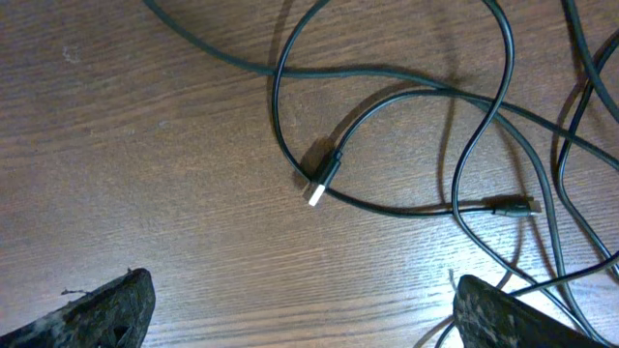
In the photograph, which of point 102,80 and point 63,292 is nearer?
point 102,80

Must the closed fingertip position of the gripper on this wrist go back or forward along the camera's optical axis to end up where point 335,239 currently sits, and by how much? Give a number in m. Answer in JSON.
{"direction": "forward", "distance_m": 0.108}

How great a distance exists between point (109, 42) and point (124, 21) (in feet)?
0.049

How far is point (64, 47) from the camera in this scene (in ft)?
0.613

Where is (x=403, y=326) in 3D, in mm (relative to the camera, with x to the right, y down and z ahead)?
(66, 105, 213)

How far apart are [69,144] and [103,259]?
0.263 feet

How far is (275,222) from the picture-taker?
202 mm

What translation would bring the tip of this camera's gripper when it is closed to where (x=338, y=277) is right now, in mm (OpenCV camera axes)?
(22, 35, 113)

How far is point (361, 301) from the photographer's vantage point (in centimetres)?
21.1

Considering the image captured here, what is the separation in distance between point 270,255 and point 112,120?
13.1 cm

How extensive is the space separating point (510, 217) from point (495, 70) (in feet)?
0.296

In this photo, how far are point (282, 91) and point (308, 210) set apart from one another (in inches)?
2.94

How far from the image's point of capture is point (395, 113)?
185mm

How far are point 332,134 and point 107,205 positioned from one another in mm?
154

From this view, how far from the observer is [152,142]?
0.196 meters

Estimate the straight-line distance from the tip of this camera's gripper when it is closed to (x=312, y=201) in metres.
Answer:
0.097

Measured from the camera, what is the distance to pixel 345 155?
0.627 ft

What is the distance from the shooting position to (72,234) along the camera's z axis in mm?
211

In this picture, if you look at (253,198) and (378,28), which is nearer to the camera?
(378,28)

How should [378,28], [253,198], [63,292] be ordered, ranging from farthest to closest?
[63,292]
[253,198]
[378,28]

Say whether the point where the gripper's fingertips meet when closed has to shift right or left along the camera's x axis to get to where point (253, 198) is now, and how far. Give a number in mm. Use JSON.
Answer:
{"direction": "left", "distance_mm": 33}

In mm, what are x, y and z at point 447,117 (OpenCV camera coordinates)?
(83, -33, 184)

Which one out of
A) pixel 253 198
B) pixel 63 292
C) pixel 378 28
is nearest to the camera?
pixel 378 28

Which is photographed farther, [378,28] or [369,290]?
[369,290]

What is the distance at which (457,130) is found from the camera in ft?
0.606

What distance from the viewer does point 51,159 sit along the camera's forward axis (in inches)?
7.92

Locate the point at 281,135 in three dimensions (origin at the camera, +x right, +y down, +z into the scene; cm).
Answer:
(-1.5, -2.2, 18.9)
